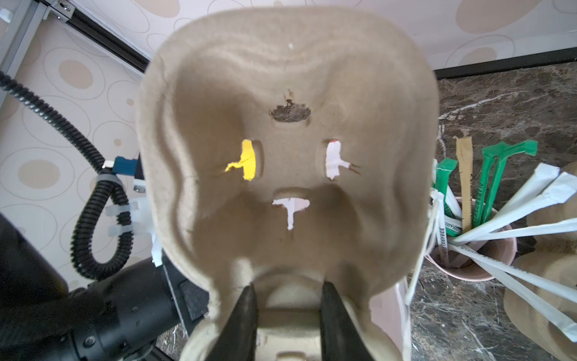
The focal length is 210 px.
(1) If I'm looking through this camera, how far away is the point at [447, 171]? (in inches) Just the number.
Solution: 8.4
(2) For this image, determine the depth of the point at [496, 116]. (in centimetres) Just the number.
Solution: 36.2
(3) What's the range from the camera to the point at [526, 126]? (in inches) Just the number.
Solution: 13.4
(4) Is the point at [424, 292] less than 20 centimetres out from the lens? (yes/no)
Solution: no
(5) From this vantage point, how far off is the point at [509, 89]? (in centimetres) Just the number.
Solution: 36.0
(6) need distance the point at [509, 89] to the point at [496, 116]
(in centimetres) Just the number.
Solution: 5.0
